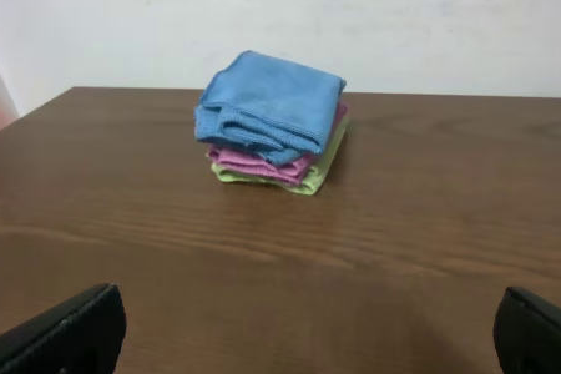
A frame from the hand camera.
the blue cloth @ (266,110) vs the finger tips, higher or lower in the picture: higher
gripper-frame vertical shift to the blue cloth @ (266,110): down 0.05 m
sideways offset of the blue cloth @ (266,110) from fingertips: left 0.04 m
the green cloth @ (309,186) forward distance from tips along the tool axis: 0.28 m
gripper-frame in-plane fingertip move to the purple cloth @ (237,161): left 0.07 m, down 0.10 m
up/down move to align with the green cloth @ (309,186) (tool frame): down 0.13 m
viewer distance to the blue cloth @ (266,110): 0.38 m
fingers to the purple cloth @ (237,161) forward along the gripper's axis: 0.28 m
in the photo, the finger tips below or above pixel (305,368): above
